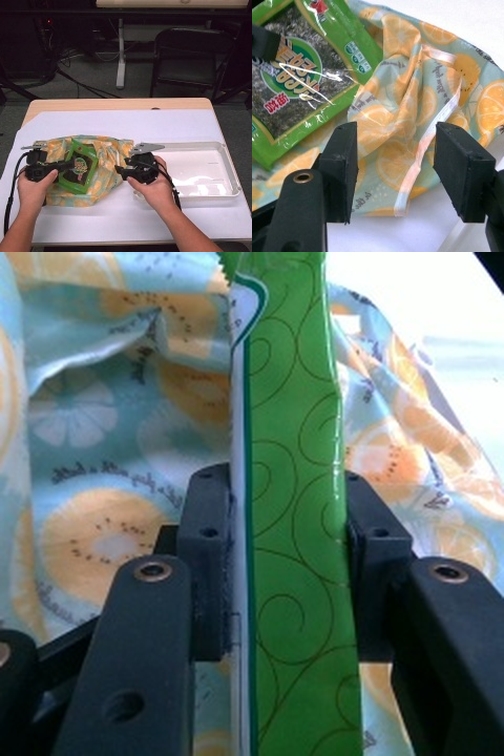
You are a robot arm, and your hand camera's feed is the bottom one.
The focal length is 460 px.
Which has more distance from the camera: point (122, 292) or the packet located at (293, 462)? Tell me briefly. Point (122, 292) is farther.
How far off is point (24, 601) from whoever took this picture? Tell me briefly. It's about 11.2 centimetres away.
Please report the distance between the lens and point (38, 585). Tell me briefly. I'd estimate 13.8 centimetres.
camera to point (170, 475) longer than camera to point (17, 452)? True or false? True
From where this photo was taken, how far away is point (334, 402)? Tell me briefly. About 9.2 centimetres.
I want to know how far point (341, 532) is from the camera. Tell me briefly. 8.3 centimetres.
